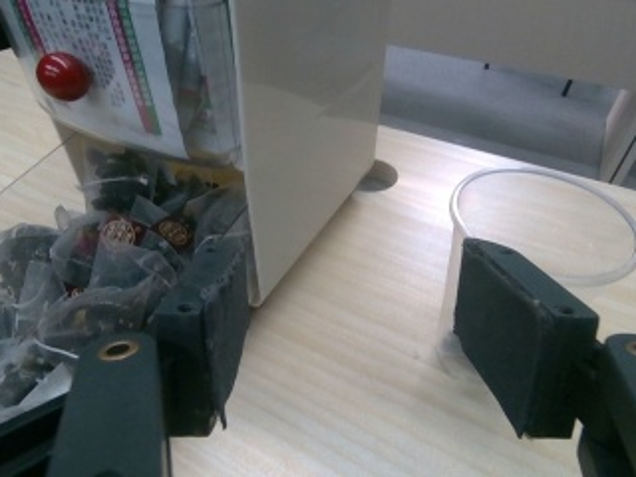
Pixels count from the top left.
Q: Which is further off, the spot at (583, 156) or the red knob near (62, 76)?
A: The spot at (583, 156).
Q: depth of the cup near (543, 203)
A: Around 19.9 centimeters.
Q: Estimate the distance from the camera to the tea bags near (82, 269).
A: Around 20.4 centimeters.
